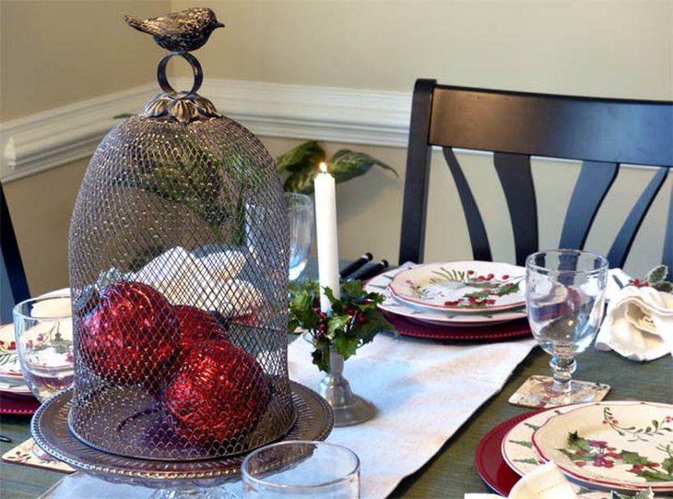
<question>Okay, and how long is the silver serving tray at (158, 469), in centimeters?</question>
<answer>27.4 cm</answer>
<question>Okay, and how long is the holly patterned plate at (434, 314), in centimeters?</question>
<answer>22.0 cm</answer>
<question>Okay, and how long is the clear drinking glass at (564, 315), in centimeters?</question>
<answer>18.5 cm</answer>
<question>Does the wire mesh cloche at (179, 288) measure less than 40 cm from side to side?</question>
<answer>yes</answer>
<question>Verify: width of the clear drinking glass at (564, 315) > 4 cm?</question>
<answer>yes</answer>
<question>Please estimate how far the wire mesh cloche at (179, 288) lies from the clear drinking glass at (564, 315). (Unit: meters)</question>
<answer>0.511 m</answer>
